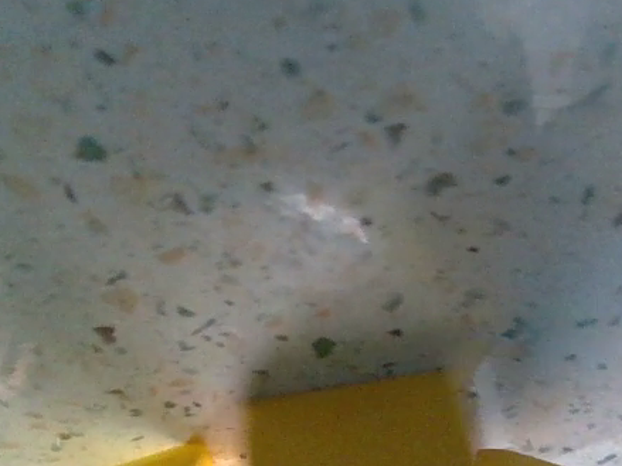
Q: What's the camera's distance to the spot at pixel (119, 210)? Tell me briefly.
A: Estimated at 5.7 centimetres.
Q: How far away from the viewer does the small yellow studded brick at (359, 451) sit? Tell me briefly.
A: Somewhere near 7.2 centimetres.
Q: Which one is farther, camera-wise: the spot at pixel (369, 371) or the spot at pixel (621, 38)? Tell me briefly.
A: The spot at pixel (369, 371), I'd say.
Q: Which of the spot at pixel (92, 6) and the spot at pixel (354, 292) is at the greater distance from the camera? Tell me briefly.
A: The spot at pixel (354, 292) is farther.
Q: the depth at the spot at pixel (245, 343)? Tell me briefly.
A: 7.3 centimetres, roughly.
